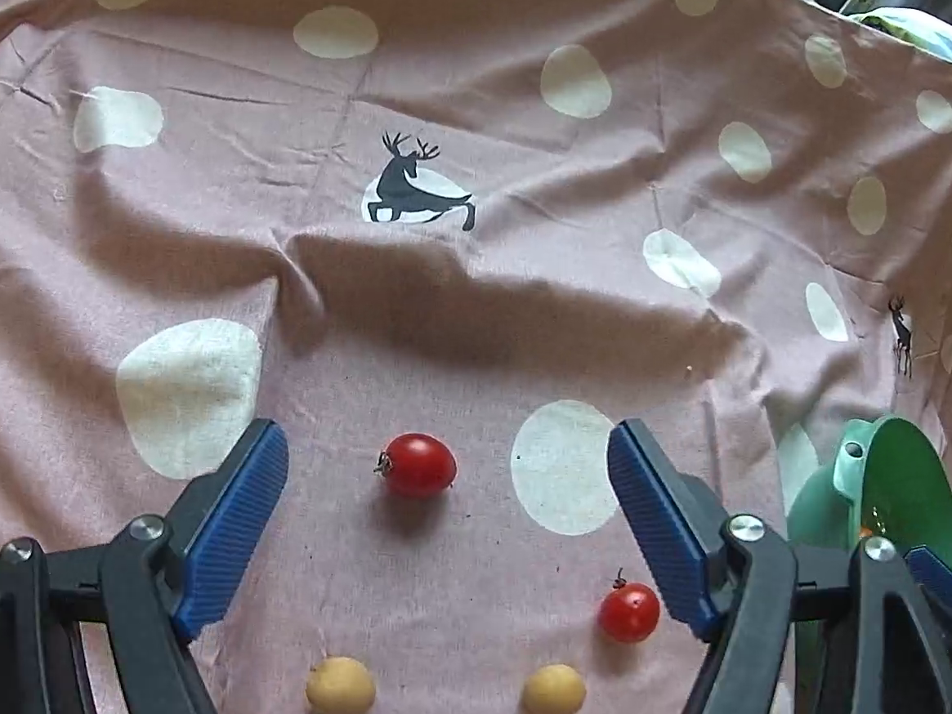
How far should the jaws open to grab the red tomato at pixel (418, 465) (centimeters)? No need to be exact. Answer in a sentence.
The red tomato at pixel (418, 465) measures 3 cm across.
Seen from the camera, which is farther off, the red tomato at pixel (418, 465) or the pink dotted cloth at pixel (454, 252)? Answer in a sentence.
For the red tomato at pixel (418, 465) versus the pink dotted cloth at pixel (454, 252), the deeper object is the pink dotted cloth.
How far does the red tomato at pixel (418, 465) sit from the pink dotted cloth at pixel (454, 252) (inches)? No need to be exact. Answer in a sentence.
The pink dotted cloth at pixel (454, 252) and the red tomato at pixel (418, 465) sit about 4 in from each other.
